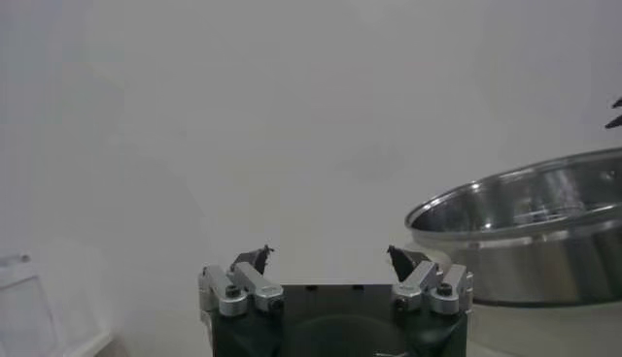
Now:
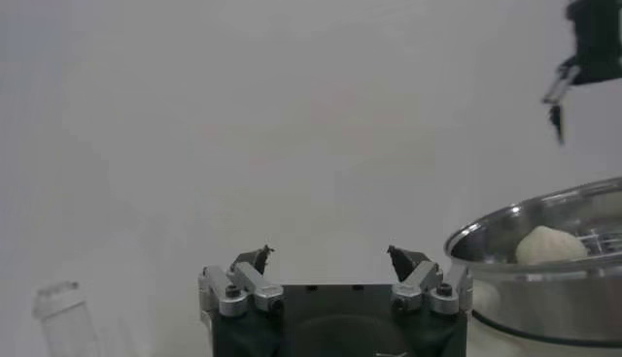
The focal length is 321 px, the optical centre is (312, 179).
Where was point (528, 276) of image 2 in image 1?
[480, 244]
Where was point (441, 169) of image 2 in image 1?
[409, 147]
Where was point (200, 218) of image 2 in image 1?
[164, 191]
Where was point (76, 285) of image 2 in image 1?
[26, 258]
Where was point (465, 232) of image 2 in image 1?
[426, 206]
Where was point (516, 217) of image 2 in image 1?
[476, 194]
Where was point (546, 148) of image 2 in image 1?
[508, 130]
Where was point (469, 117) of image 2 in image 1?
[438, 97]
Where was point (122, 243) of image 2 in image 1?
[79, 216]
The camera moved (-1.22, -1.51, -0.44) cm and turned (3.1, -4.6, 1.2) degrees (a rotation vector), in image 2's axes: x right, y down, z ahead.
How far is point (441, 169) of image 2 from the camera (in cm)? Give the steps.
Same point in image 1: (409, 147)
Lens distortion: small
Corrected for the turn = (409, 147) rotated by (-3.1, 4.6, -1.2) degrees = (437, 161)
Disparity in y = 161 - 169 = -8 px, too small to triangulate
Depth by eye ~ 66.1 cm
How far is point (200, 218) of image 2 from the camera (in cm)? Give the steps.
Same point in image 1: (164, 191)
Lens distortion: small
Corrected for the turn = (164, 191) rotated by (-3.1, 4.6, -1.2) degrees = (194, 211)
Disparity in y = 211 - 218 = -7 px, too small to triangulate
Depth by eye ~ 63.4 cm
